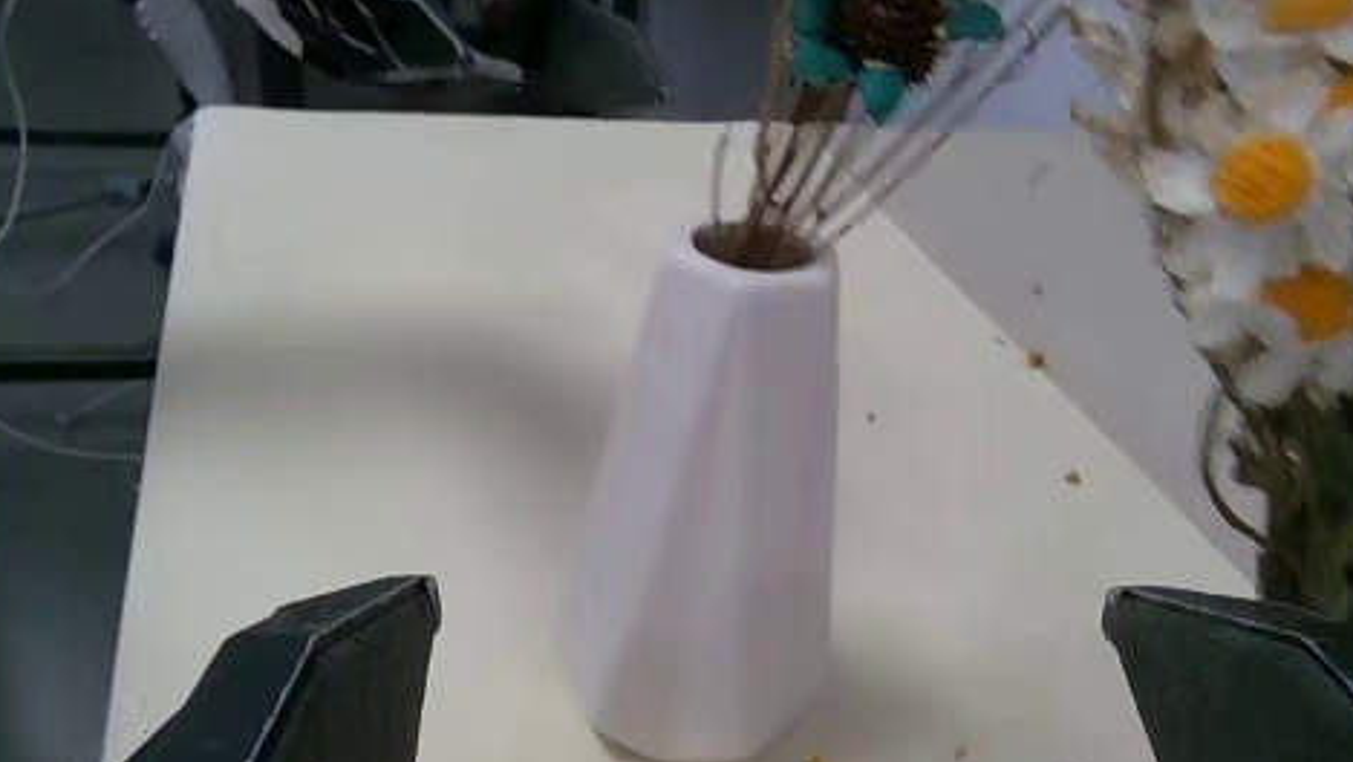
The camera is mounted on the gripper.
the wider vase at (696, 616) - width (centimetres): 6
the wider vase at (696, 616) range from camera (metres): 0.29
